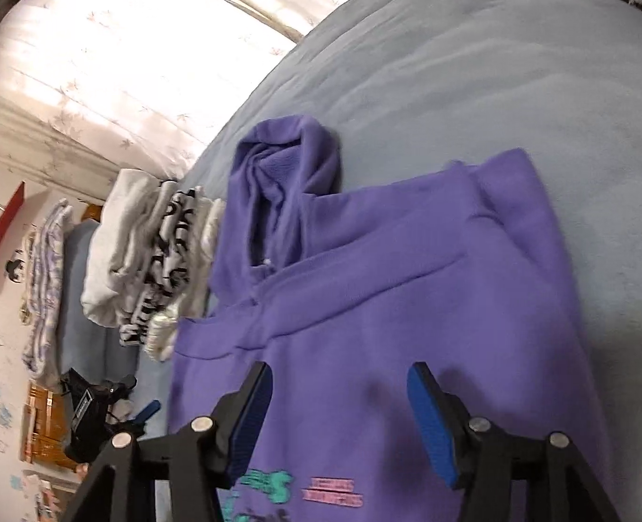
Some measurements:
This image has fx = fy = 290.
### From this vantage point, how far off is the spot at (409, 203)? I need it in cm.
21.3

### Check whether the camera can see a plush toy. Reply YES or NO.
NO

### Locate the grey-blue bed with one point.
(551, 108)

